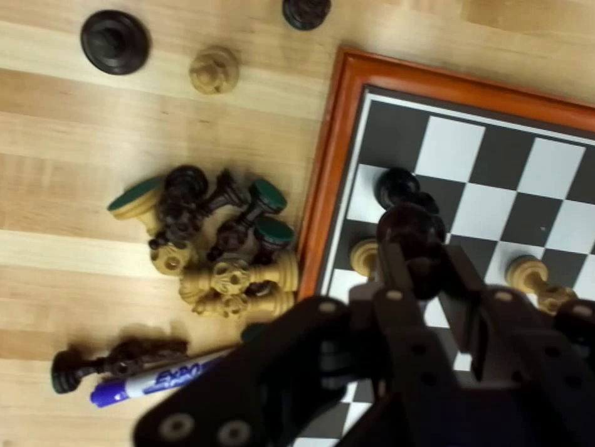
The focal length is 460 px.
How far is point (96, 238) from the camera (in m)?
0.31
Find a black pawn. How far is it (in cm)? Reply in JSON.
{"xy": [116, 46], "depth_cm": 26.1}
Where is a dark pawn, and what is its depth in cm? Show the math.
Position in the image: (269, 203)
Endpoints: (207, 257), (276, 188)
Size in the image = √((276 - 207)² + (257 - 188)²) = 98 px
Real size ≈ 6.8 cm
Depth = focal length × real size / size in the image = 460 × 6.8 / 98 = 31.9 cm
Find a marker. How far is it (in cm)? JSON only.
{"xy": [168, 377], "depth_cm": 34.2}
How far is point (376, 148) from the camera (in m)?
0.30
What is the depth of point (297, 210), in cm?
32.8
